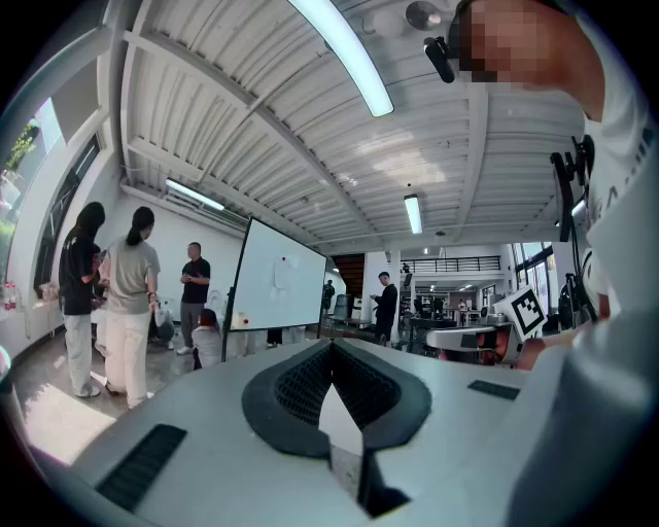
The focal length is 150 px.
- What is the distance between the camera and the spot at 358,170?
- Estimated at 201.3 centimeters.
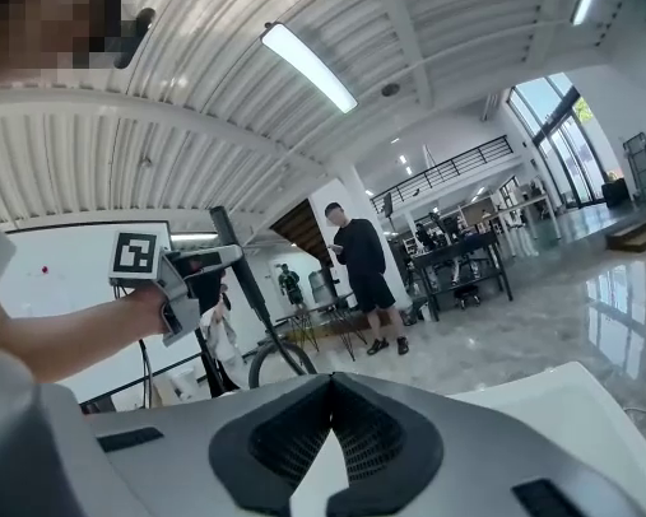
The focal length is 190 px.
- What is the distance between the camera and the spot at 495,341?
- Estimated at 118.0 centimeters.
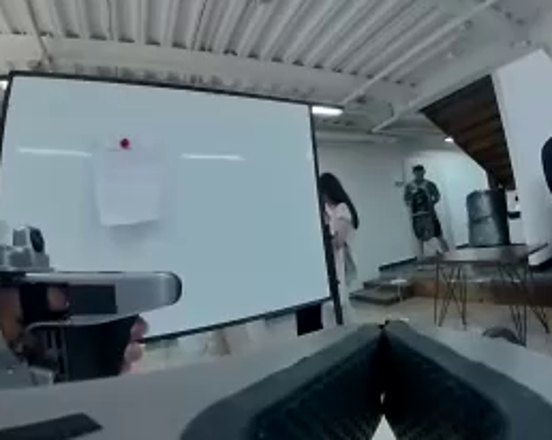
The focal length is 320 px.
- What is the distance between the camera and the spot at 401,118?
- Estimated at 452.5 centimeters.
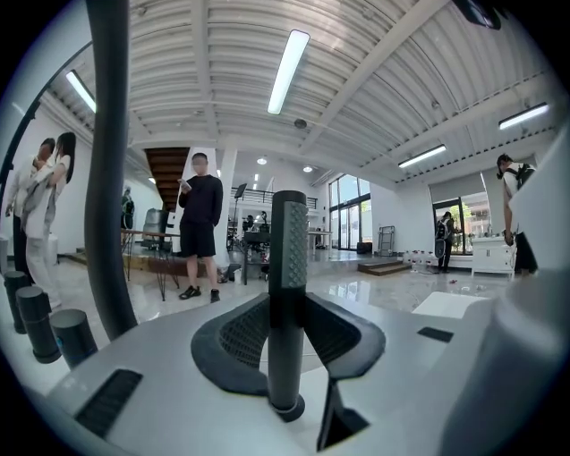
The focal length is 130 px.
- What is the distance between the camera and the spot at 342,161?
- Estimated at 325.5 centimeters.
